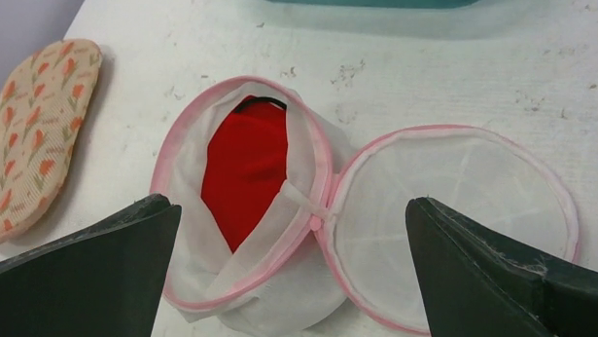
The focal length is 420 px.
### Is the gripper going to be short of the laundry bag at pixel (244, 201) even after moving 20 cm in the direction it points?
no

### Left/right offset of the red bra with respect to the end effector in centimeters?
left: 3.9

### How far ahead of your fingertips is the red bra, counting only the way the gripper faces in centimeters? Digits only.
13.5

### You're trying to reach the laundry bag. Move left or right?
left

